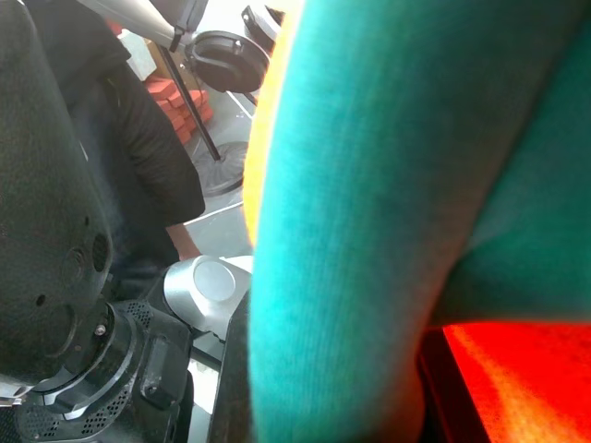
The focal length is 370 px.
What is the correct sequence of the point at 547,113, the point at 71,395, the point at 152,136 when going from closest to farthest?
the point at 547,113, the point at 71,395, the point at 152,136

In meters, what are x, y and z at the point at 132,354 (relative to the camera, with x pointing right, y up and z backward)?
(-0.121, -0.103, -0.278)

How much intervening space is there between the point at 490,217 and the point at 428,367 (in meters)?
0.03

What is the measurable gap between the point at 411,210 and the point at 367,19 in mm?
25

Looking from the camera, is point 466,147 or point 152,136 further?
point 152,136

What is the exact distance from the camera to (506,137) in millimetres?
49

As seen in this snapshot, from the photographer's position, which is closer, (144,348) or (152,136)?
(144,348)

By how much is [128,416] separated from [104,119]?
0.56m

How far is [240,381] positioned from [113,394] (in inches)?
10.06

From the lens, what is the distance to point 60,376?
9.22 inches

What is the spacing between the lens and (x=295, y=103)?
49 millimetres

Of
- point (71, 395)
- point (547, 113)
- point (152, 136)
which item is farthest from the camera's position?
point (152, 136)

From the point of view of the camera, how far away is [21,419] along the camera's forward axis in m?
0.25

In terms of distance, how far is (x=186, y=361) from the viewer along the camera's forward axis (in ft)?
1.09

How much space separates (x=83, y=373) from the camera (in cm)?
24.5

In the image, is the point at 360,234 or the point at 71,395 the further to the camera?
the point at 71,395

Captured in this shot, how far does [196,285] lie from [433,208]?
360 mm

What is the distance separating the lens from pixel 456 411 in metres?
0.06

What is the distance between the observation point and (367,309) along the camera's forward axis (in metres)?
0.05

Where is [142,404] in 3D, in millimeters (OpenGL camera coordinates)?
(-111, -139, -272)

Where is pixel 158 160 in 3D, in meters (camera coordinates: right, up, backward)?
(-0.280, 0.130, -0.774)

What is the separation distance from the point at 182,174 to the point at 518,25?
2.754 ft

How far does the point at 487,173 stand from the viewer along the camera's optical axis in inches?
2.01
